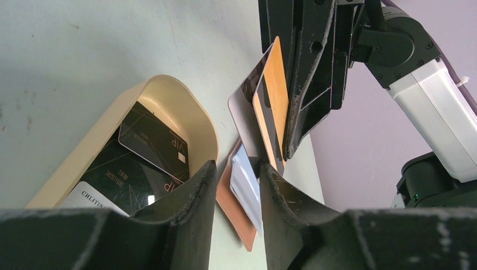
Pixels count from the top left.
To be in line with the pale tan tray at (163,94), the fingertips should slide 6.9 cm to the left.
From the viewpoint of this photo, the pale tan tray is 22.5 cm away.
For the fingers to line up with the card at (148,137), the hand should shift 7.5 cm to the left.
